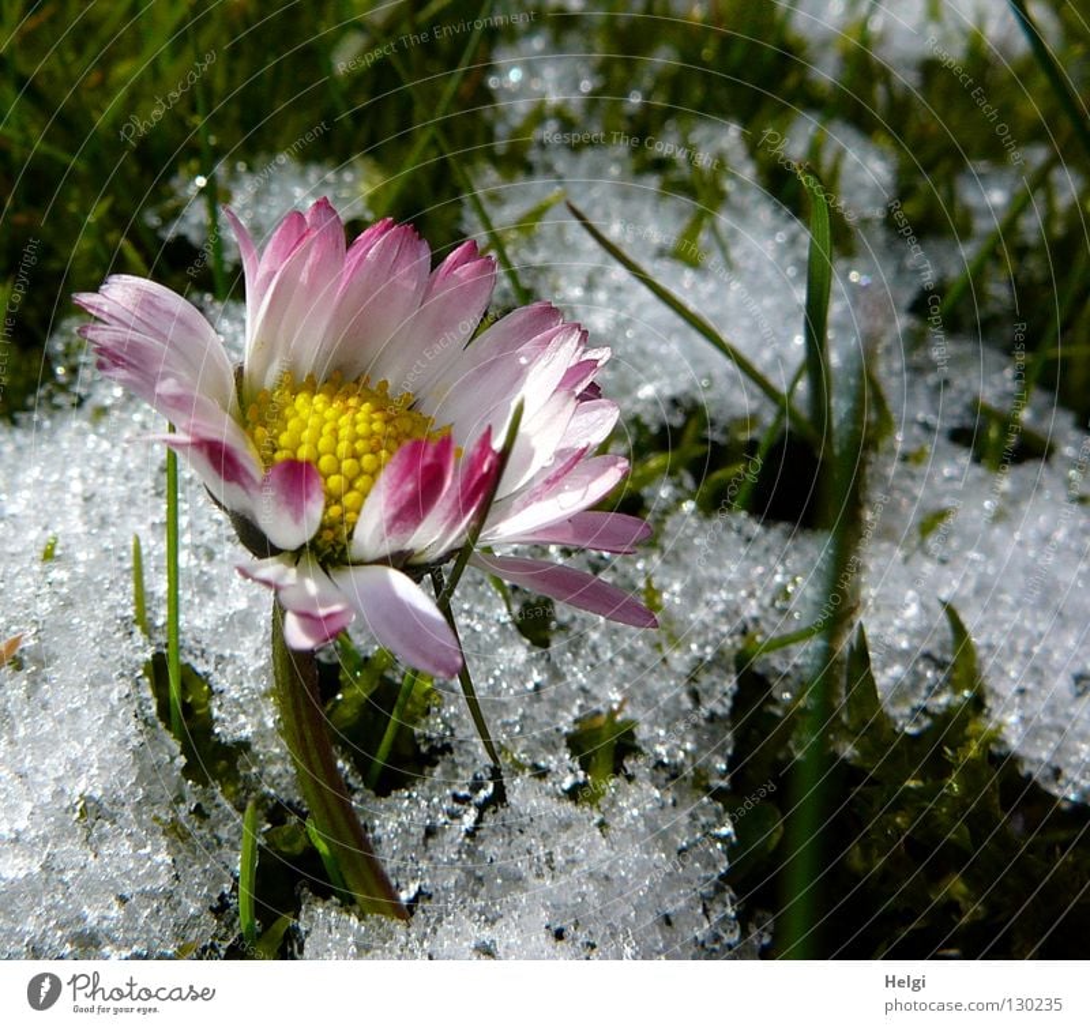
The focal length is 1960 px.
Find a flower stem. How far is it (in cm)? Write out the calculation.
Location: (324, 775)
Opposite edges: (273, 604), (376, 911)
Span in the image = √((376 − 273)² + (911 − 604)²) = 324 px
Real span ≈ 1.1 cm
Depth = focal length × real span ÷ span in the image = 1960 × 1.1 ÷ 324 = 6.7 cm
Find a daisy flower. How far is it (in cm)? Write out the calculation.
Location: (378, 428)
Opposite edges: (104, 285), (651, 616)
Span in the image = √((651 − 104)² + (616 − 285)²) = 639 px
Real span ≈ 2.1 cm
Depth = focal length × real span ÷ span in the image = 1960 × 2.1 ÷ 639 = 6.4 cm
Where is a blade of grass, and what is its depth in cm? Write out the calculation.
Location: (822, 698)
Opposite edges: (793, 955), (863, 358)
Span in the image = √((863 − 793)² + (955 − 358)²) = 601 px
Real span ≈ 2.3 cm
Depth = focal length × real span ÷ span in the image = 1960 × 2.3 ÷ 601 = 7.5 cm
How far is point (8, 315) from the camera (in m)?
0.086
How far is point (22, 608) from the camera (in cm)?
7.6
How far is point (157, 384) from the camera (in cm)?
6.1
